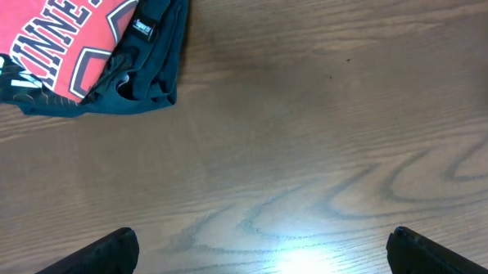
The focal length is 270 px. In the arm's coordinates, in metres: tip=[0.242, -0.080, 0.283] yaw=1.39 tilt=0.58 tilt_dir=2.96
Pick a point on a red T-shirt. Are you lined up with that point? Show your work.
Red T-shirt: at (61, 33)
Going straight down, the gripper lands at: (262, 195)
Error right in the image ≈ -0.226 m
Error up in the image ≈ 0.179 m
Image right, in the arm's axes = (cos(yaw), sin(yaw)) = (cos(1.39), sin(1.39)) = (0.180, 0.984)
Image up, in the arm's axes = (-sin(yaw), cos(yaw)) = (-0.984, 0.180)
Move = error right × image right + error up × image up = -0.226 × (0.180, 0.984) + 0.179 × (-0.984, 0.180) = (-0.217, -0.190) m
Target = tip + move = (0.242, -0.080) + (-0.217, -0.190) = (0.025, -0.270) m
Length of the move = √((-0.217)² + (-0.190)²) = 0.288 m
Lined up (within 0.02 m)? 0.288 ≥ 0.02, so no
